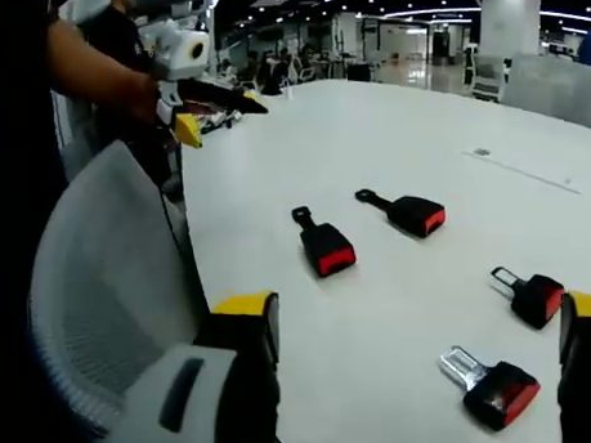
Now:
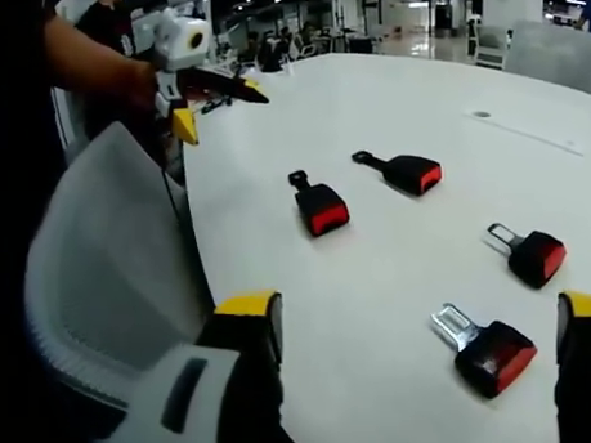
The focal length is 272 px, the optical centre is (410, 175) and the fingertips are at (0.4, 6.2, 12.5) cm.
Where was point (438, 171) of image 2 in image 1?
[442, 214]
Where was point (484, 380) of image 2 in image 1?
[493, 416]
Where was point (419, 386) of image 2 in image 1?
[430, 423]
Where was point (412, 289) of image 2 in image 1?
[420, 331]
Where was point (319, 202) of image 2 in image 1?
[325, 243]
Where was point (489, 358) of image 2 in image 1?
[497, 396]
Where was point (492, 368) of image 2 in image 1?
[500, 405]
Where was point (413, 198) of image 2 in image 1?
[418, 241]
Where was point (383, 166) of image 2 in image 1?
[387, 206]
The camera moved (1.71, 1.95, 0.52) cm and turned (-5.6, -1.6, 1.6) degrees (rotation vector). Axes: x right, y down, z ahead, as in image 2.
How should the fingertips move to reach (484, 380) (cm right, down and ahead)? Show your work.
Match in image 1: (493, 416)
Lens distortion: too large to triangulate
Depth by eye ≈ 13.8 cm
Right of the camera ≈ 5.0 cm
Down from the camera ≈ 13.6 cm
From the fingertips = (right, down, depth) − fingertips = (5.0, 13.6, 13.8) − (0.4, 6.2, 12.5) = (4.6, 7.4, 1.3) cm
Between the fingers? no
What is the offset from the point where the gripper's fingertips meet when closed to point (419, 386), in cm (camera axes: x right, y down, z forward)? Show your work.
Match in image 1: (430, 423)
Lens distortion: too large to triangulate
Depth by eye ≈ 15.3 cm
Right of the camera ≈ 0.7 cm
Down from the camera ≈ 15.3 cm
From the fingertips = (right, down, depth) − fingertips = (0.7, 15.3, 15.3) − (0.4, 6.2, 12.5) = (0.3, 9.1, 2.8) cm
Between the fingers? no
